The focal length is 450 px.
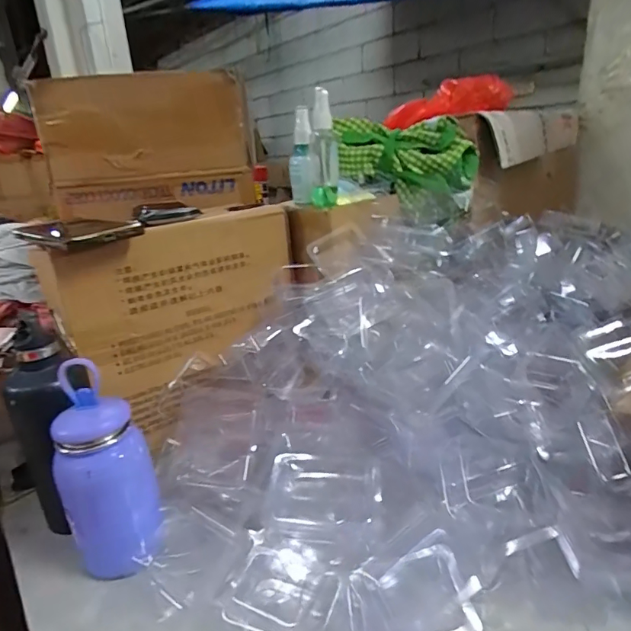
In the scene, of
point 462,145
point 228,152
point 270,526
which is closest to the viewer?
point 270,526

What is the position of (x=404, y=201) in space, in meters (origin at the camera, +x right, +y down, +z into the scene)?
(0.123, -0.158, 0.631)

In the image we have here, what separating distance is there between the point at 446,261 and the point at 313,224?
6.94 inches

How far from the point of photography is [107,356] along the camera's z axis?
1.646 feet

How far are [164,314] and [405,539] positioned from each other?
347 mm

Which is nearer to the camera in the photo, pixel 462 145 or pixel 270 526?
pixel 270 526

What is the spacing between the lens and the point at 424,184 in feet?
2.032

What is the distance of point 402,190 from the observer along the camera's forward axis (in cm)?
63.3

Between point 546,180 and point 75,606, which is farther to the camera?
point 546,180

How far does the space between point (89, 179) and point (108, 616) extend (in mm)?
628

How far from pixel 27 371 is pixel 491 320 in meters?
0.480

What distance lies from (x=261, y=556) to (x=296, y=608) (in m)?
0.050

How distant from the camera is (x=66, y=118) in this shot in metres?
0.689

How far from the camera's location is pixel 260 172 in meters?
1.706

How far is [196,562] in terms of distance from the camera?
15.69 inches

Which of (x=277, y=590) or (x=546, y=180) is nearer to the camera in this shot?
(x=277, y=590)

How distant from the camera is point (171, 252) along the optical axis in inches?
20.46

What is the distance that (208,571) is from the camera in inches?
15.09

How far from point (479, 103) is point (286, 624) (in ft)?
2.512

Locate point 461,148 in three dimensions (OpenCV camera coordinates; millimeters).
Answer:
(199, -228, 619)

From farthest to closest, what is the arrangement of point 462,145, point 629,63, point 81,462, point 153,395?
point 629,63 → point 462,145 → point 153,395 → point 81,462

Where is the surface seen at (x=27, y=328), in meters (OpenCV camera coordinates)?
(-0.262, 0.011, 0.413)

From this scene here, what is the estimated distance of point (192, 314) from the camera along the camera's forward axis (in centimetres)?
55.3
